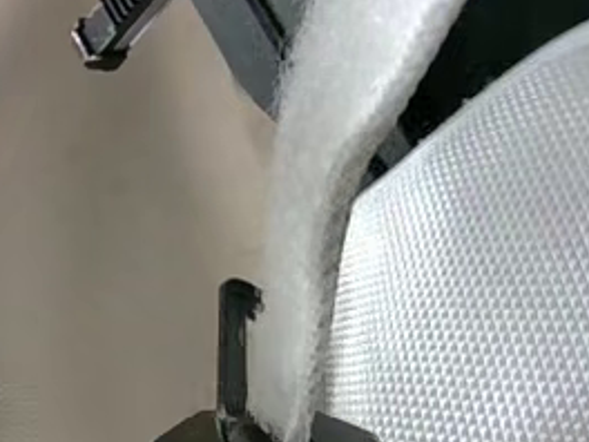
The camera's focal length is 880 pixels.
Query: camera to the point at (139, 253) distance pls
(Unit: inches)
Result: 9.5 inches from the camera.
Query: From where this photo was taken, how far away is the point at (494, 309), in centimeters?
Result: 11.5 centimeters.
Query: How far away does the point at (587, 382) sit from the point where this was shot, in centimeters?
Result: About 10.3 centimeters.
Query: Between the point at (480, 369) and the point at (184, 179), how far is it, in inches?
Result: It comes to 5.5 inches.
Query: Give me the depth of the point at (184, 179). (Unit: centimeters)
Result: That's 23.8 centimeters.
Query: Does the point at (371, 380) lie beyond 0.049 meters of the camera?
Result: Yes
